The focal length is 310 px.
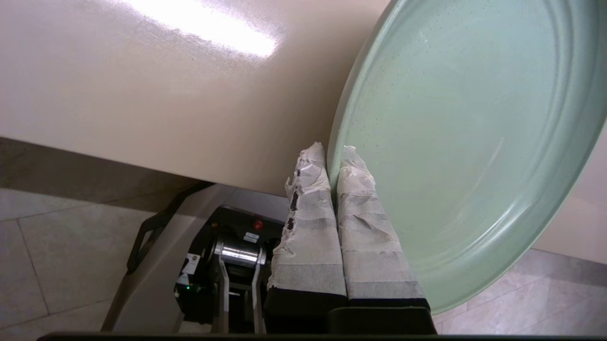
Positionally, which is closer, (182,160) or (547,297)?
(182,160)

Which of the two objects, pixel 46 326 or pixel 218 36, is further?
pixel 46 326

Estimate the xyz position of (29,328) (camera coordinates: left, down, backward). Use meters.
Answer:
(0.808, 0.449, -0.898)

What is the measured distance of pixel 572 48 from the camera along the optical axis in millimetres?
166

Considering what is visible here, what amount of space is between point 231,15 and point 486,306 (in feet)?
6.965

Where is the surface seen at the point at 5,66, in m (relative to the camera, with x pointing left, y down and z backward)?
(0.138, -0.050, -0.142)

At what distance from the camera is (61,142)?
15.5 cm

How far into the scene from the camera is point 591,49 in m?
0.168

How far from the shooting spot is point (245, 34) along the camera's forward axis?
0.583 feet

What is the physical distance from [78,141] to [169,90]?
0.171ft

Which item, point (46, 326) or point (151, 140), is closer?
point (151, 140)

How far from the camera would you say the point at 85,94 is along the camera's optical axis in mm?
155

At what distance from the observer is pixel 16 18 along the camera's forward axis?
14.0 centimetres

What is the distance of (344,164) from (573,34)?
0.494ft

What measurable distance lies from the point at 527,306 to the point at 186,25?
2.470m

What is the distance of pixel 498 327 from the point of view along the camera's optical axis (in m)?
1.858

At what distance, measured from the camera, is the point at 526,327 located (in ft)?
6.464

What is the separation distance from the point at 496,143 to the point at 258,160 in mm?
143

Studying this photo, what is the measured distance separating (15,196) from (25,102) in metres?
0.966

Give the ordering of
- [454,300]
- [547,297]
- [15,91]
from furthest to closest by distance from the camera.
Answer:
[547,297], [454,300], [15,91]

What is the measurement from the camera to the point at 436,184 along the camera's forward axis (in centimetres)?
17.5

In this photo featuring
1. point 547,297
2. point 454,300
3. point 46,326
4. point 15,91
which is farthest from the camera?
point 547,297

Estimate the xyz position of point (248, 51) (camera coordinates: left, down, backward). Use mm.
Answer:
(33, -73, -180)
